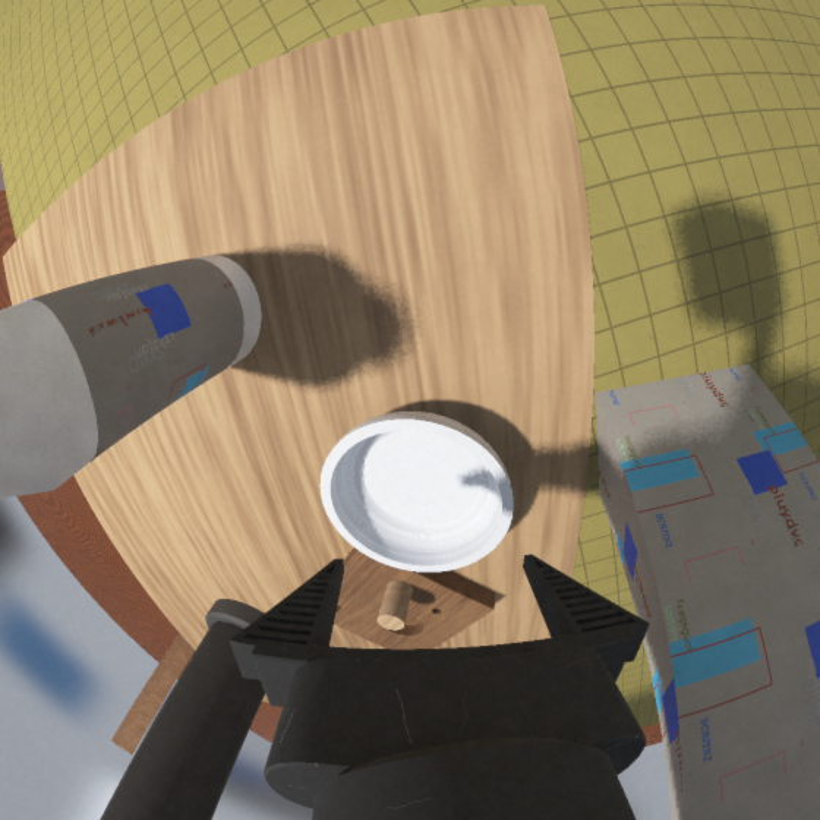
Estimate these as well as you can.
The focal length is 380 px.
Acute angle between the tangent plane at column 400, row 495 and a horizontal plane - 0 deg
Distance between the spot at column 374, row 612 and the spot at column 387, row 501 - 9 cm
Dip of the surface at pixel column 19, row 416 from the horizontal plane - 65 deg
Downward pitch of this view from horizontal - 62 deg
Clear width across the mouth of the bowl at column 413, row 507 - 8 cm
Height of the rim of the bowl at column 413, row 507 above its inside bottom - 2 cm
